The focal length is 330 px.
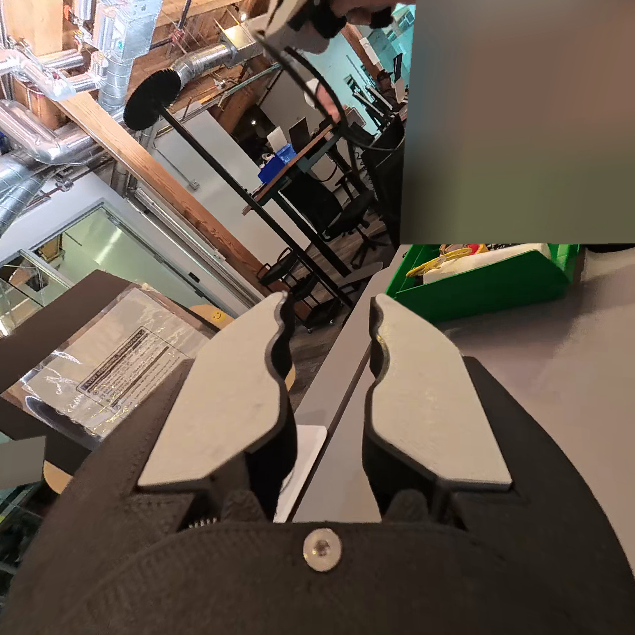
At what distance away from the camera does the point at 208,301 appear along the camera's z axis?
178.15 inches

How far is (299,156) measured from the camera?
2.466m

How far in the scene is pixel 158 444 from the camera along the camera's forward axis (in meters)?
0.070

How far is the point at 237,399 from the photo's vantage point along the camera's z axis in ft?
0.264

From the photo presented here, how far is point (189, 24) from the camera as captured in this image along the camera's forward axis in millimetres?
4221

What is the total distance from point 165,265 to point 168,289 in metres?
0.399

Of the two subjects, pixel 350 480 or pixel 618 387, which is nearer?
pixel 618 387

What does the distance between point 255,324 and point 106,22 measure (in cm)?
322.6

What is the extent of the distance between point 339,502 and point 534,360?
0.340 m

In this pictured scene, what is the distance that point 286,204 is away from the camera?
2.763 metres

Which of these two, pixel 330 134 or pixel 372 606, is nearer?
pixel 372 606

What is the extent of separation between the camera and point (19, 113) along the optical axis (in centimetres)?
281.3

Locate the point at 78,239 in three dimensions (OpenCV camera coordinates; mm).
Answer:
(-2908, -952, 4203)

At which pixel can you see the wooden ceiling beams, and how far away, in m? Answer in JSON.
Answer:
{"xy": [161, 176], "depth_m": 2.988}

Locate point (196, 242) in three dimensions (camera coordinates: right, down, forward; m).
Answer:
(-1.739, -1.089, 4.905)

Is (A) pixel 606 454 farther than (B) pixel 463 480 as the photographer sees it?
Yes

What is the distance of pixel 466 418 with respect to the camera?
0.242ft
